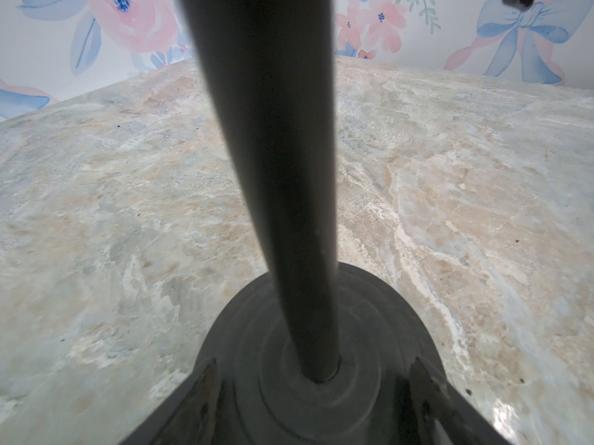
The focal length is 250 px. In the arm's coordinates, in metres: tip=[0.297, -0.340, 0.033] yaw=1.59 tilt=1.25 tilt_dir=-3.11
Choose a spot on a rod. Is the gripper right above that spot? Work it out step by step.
Rod: at (263, 42)
Going straight down, the gripper lands at: (317, 367)
Gap right in the picture ≈ -0.005 m
Gap up in the picture ≈ 0.005 m
Picture right, in the arm's axes = (cos(yaw), sin(yaw)) = (cos(1.59), sin(1.59)) = (-0.019, 1.000)
Picture up, in the arm's axes = (-sin(yaw), cos(yaw)) = (-1.000, -0.019)
Move = gap right * picture right + gap up * picture up = -0.005 * (-0.019, 1.000) + 0.005 * (-1.000, -0.019) = (-0.005, -0.005) m
Target = tip + move = (0.297, -0.340) + (-0.005, -0.005) = (0.292, -0.345) m
Distance to move = sqrt((-0.005)^2 + (-0.005)^2) = 0.007 m
Lined up (within 0.02 m)? 0.007 < 0.02, so yes
